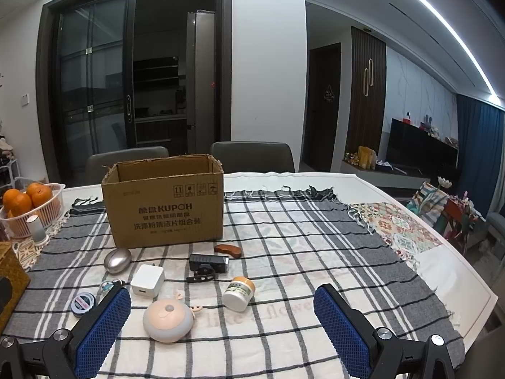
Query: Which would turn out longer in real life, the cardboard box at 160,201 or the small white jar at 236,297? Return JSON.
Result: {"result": "cardboard box"}
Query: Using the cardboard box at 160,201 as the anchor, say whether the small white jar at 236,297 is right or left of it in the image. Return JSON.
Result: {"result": "right"}
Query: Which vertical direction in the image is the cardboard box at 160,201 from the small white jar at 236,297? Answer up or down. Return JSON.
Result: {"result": "up"}
